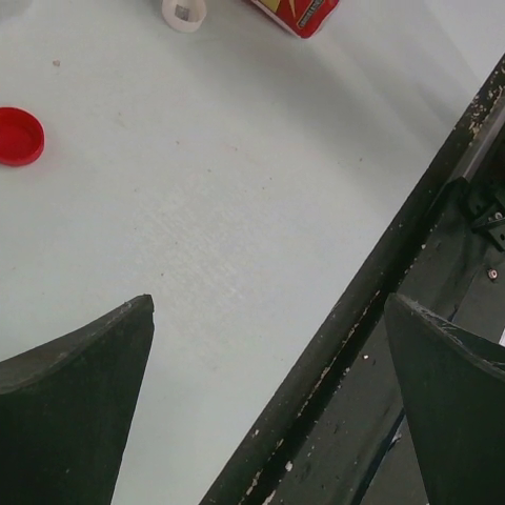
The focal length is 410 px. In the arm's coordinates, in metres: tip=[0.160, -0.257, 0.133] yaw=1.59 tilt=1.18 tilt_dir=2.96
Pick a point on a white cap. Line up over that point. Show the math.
White cap: pixel (178, 16)
Going straight down, the gripper lands at: (185, 329)
Gap right in the picture ≈ -0.020 m
Gap up in the picture ≈ 0.222 m
Picture right, in the arm's axes = (cos(yaw), sin(yaw)) = (cos(1.59), sin(1.59)) = (-0.019, 1.000)
Picture up, in the arm's axes = (-sin(yaw), cos(yaw)) = (-1.000, -0.019)
Move = gap right × picture right + gap up × picture up = -0.020 × (-0.019, 1.000) + 0.222 × (-1.000, -0.019) = (-0.222, -0.024) m
Goal = tip + move = (0.160, -0.257) + (-0.222, -0.024) = (-0.062, -0.281) m
Length of the move = √((-0.222)² + (-0.024)²) = 0.223 m
Lined up to begin with (within 0.02 m)? 0.223 ≥ 0.02, so no
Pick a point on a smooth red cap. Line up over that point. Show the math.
Smooth red cap: pixel (9, 134)
Going straight down, the gripper lands at: (185, 329)
Gap right in the picture ≈ -0.108 m
Gap up in the picture ≈ 0.104 m
Picture right, in the arm's axes = (cos(yaw), sin(yaw)) = (cos(1.59), sin(1.59)) = (-0.019, 1.000)
Picture up, in the arm's axes = (-sin(yaw), cos(yaw)) = (-1.000, -0.019)
Move = gap right × picture right + gap up × picture up = -0.108 × (-0.019, 1.000) + 0.104 × (-1.000, -0.019) = (-0.102, -0.110) m
Goal = tip + move = (0.160, -0.257) + (-0.102, -0.110) = (0.058, -0.367) m
Length of the move = √((-0.102)² + (-0.110)²) = 0.150 m
Lined up to begin with (within 0.02 m)? 0.150 ≥ 0.02, so no
